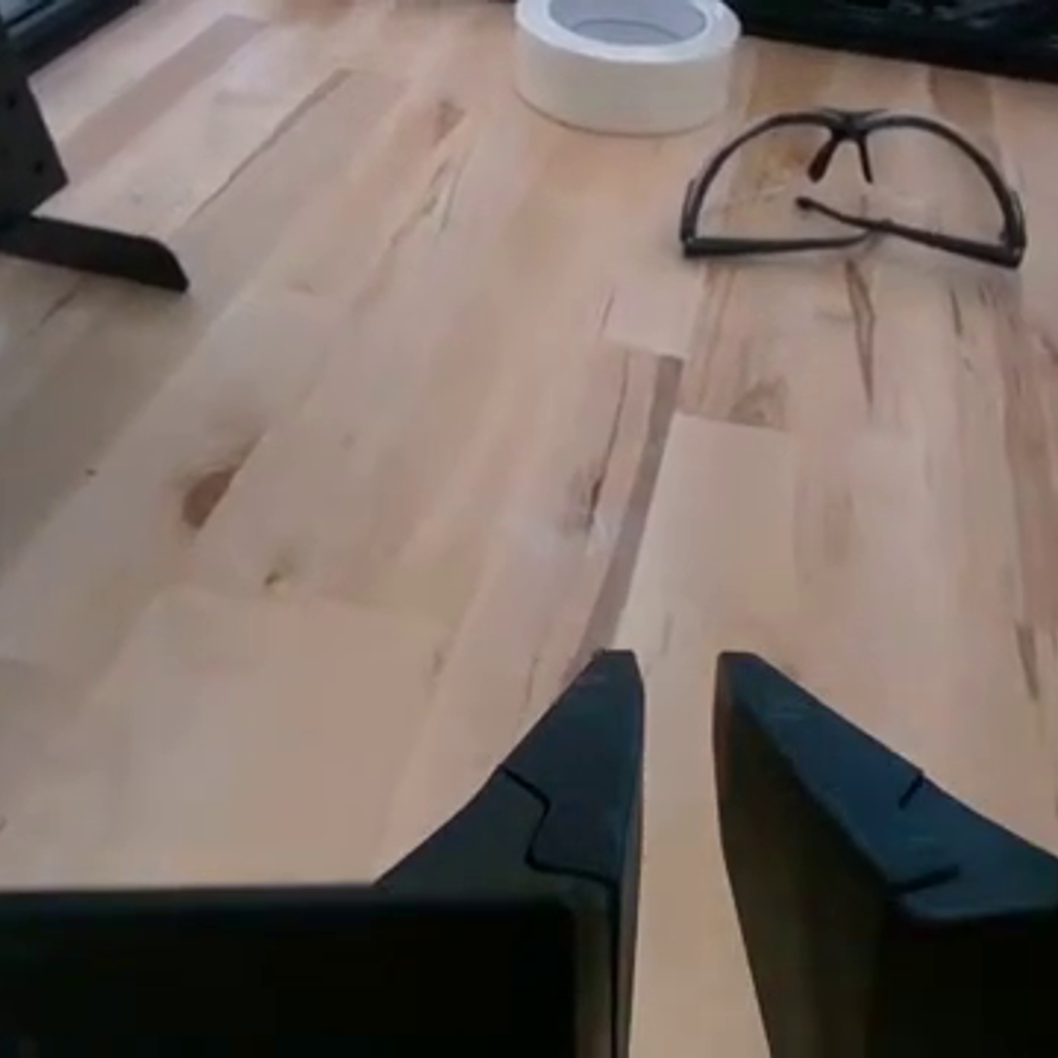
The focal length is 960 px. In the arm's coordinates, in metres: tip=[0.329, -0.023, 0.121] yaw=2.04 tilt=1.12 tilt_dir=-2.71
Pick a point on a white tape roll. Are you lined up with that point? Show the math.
White tape roll: pixel (627, 54)
Where the gripper would land if it went straight down: (617, 1048)
Offset right in the image ≈ 0.002 m
Offset up in the image ≈ 0.422 m
Image right, in the arm's axes = (cos(yaw), sin(yaw)) = (cos(2.04), sin(2.04)) = (-0.452, 0.892)
Image up, in the arm's axes = (-sin(yaw), cos(yaw)) = (-0.892, -0.452)
Move = offset right × image right + offset up × image up = 0.002 × (-0.452, 0.892) + 0.422 × (-0.892, -0.452) = (-0.377, -0.189) m
New position = tip + move = (0.329, -0.023) + (-0.377, -0.189) = (-0.048, -0.212) m
Length of the move = √((-0.377)² + (-0.189)²) = 0.422 m
Lined up (within 0.02 m)? 0.422 ≥ 0.02, so no
